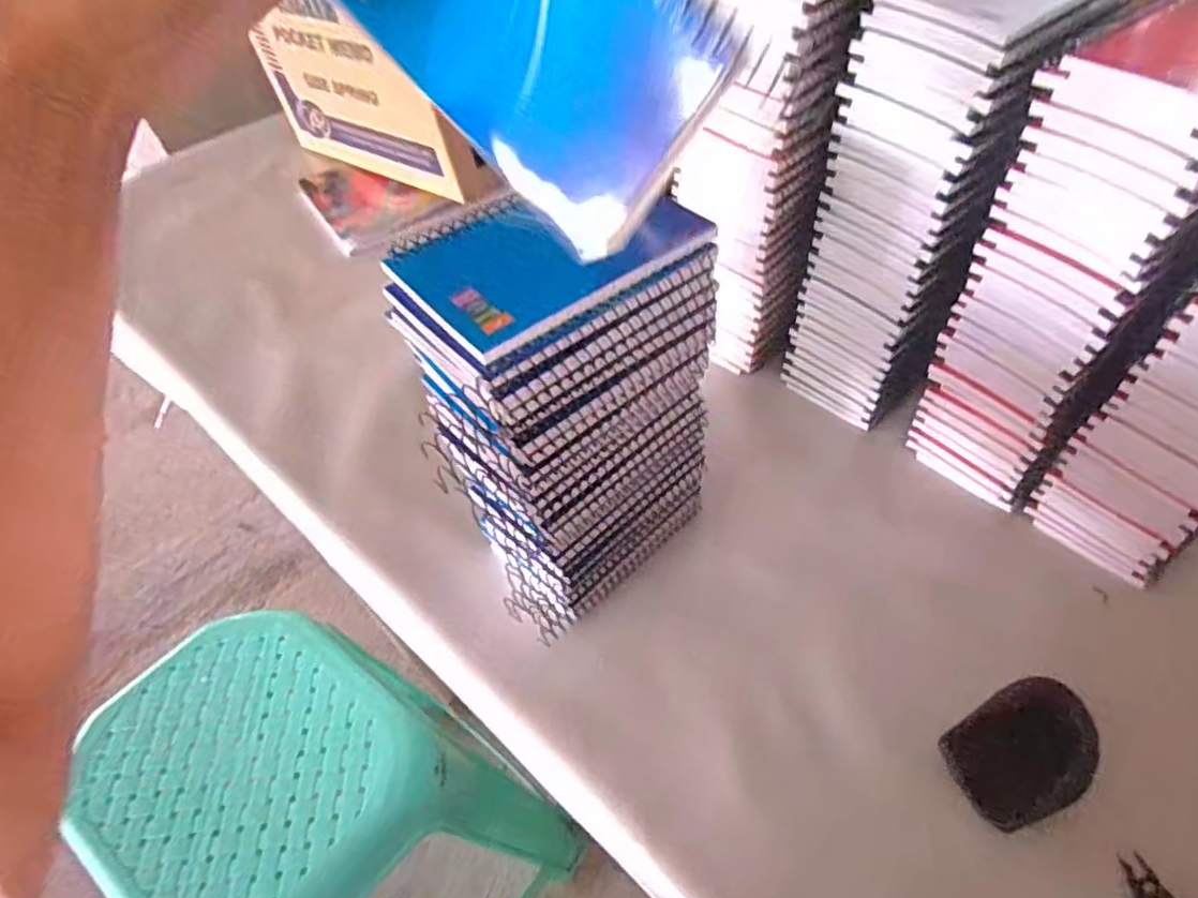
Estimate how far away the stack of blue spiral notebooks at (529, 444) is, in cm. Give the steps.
Edge pixels: (546, 221), (546, 638)
Actual span ≈ 24.6 cm
Span in pixels = 638 - 221 = 417 px
Focal length ≈ 680 px
Depth = focal length * actual span / span in pixels = 680 * 24.6 / 417 = 40.1 cm
